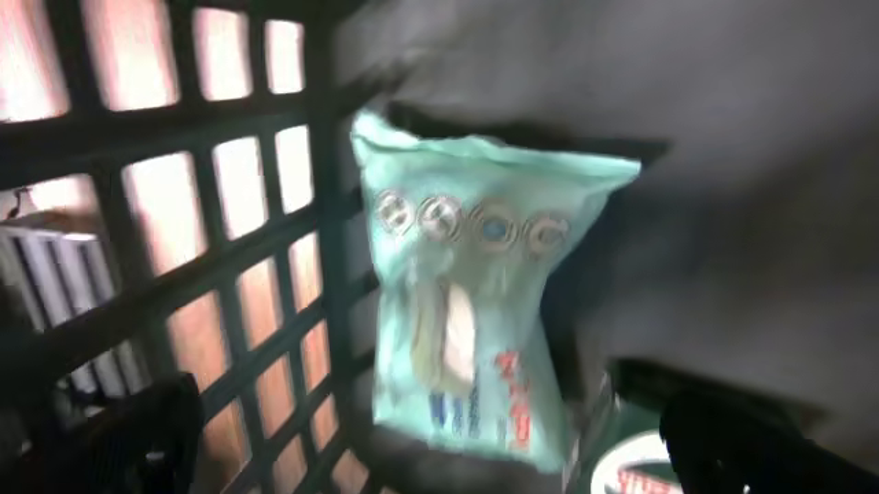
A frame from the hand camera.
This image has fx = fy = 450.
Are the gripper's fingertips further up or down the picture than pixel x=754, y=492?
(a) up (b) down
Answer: a
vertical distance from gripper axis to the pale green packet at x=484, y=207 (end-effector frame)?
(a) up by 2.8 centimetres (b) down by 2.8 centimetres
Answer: a
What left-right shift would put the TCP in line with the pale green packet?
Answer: right by 1.2 centimetres
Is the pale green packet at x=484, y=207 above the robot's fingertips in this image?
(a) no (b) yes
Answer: b
